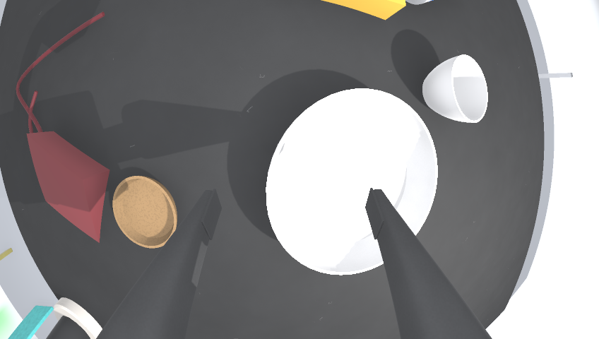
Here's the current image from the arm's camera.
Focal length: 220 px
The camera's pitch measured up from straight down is 16 degrees.
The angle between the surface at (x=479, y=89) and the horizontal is 87 degrees.
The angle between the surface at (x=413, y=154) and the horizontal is 58 degrees.
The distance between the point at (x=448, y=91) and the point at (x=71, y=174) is 11 inches.
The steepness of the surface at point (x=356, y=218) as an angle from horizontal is 0 degrees.
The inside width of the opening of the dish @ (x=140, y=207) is 2 inches.
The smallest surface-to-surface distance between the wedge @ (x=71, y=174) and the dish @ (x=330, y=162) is 5 inches.
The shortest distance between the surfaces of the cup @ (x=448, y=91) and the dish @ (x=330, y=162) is 1 inch.
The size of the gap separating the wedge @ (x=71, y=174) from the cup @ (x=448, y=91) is 11 inches.
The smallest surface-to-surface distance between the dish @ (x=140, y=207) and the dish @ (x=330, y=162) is 3 inches.
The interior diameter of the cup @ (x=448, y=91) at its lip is 2 inches.
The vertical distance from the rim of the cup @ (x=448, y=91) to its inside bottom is 2 inches.
